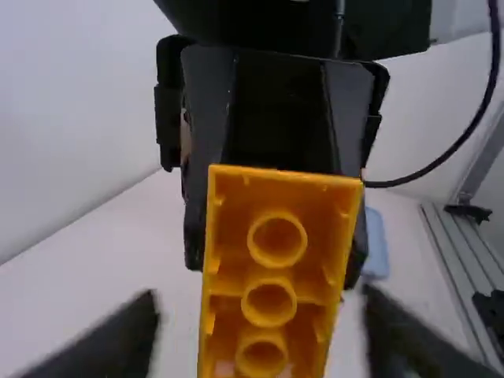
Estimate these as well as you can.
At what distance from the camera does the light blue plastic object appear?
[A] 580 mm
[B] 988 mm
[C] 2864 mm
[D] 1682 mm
A

